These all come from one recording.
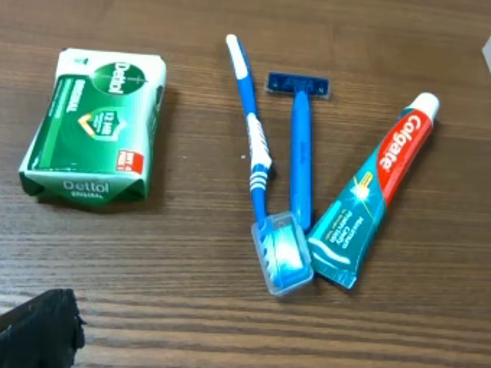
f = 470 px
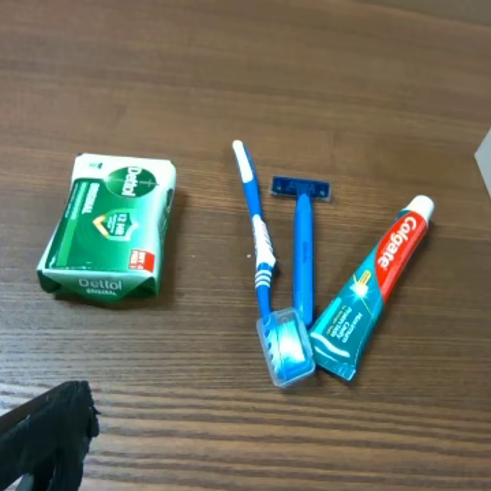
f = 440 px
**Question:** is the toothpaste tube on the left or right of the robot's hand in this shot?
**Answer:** right

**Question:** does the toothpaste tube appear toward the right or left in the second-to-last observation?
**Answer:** right

